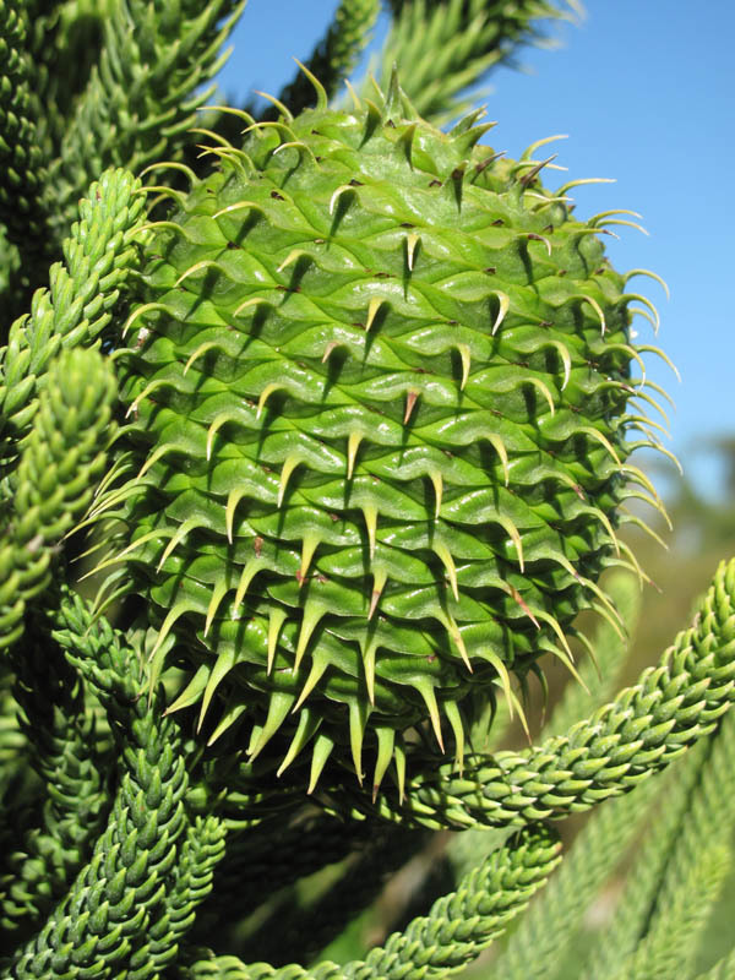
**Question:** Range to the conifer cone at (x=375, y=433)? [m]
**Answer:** 0.22

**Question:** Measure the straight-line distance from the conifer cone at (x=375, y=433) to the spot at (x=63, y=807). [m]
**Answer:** 0.10

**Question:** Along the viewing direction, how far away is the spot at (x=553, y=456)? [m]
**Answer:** 0.23

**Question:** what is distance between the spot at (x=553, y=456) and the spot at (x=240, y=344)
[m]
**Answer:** 0.06

